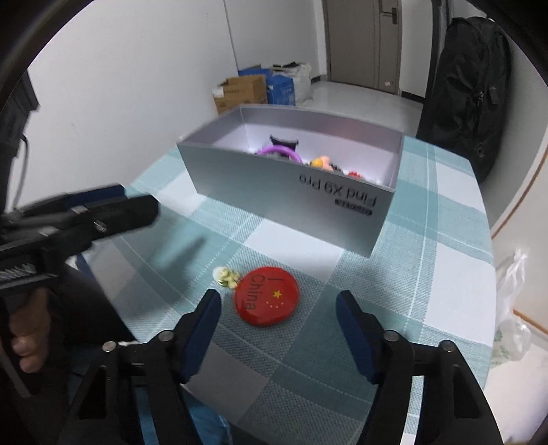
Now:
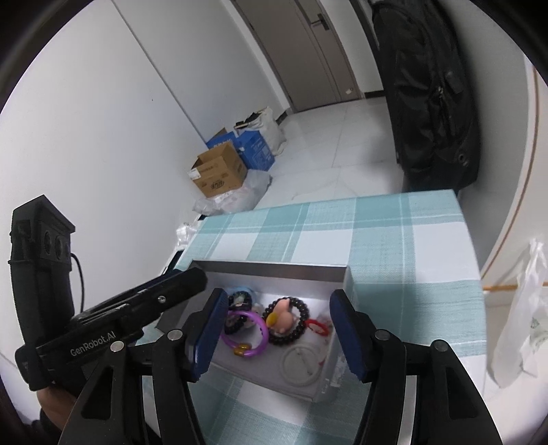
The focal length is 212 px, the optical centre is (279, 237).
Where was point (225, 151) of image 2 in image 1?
[257, 82]
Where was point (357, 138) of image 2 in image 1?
[380, 123]
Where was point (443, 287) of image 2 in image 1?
[459, 205]
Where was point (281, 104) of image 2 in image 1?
[319, 69]
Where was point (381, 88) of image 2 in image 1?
[421, 92]
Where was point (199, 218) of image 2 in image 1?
hidden
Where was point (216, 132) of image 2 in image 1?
[252, 66]
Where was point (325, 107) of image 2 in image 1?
[359, 88]
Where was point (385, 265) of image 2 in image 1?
[413, 173]
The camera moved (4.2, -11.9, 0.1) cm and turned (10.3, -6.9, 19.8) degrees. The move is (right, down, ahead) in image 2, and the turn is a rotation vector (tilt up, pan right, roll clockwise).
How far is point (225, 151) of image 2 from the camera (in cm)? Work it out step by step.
Same point in image 1: (257, 82)
Lens distortion: too large to triangulate
Estimated depth ≈ 103.2 cm
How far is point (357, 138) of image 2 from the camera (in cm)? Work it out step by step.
Same point in image 1: (380, 123)
Lens distortion: too large to triangulate
Estimated depth ≈ 124.8 cm
